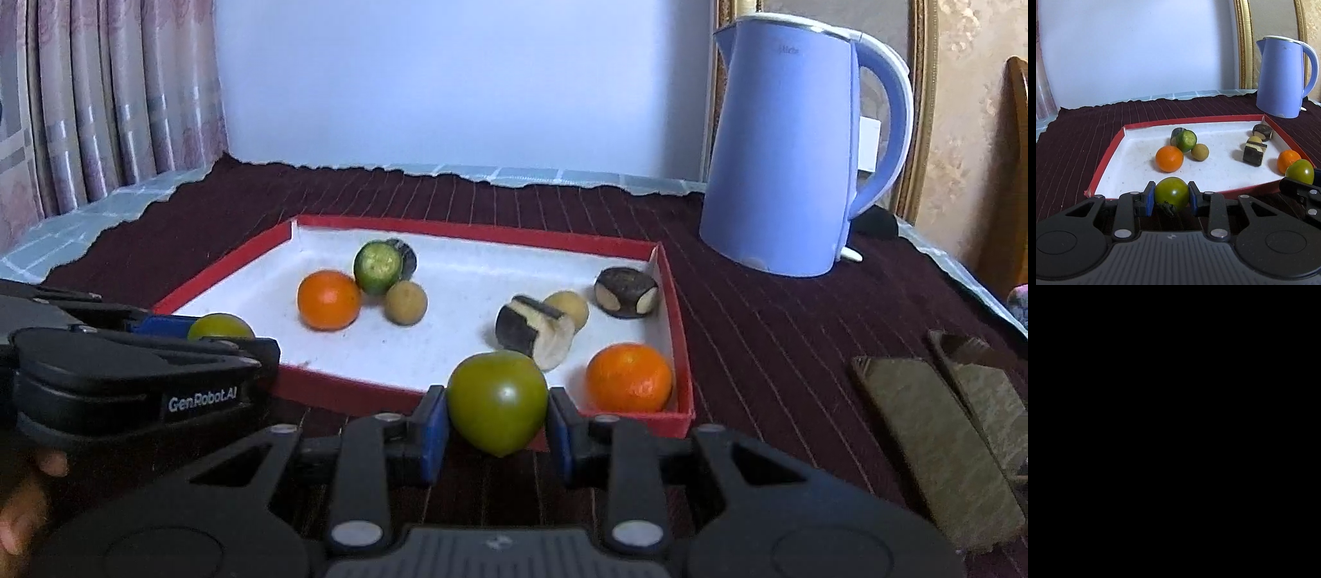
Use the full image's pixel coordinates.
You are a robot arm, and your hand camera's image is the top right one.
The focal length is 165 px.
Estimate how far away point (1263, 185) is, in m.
0.172
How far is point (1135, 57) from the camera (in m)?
0.787
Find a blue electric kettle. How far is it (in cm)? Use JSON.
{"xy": [1280, 76], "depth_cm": 34.9}
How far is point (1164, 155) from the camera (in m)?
0.243
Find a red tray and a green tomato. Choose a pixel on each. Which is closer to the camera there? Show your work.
Red tray: at (1107, 158), depth ≈ 25.8 cm
Green tomato: at (1171, 193), depth ≈ 13.0 cm
Comparison: 13.0 < 25.8
Answer: green tomato
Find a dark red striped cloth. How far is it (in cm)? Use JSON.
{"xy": [1063, 142], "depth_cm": 38.5}
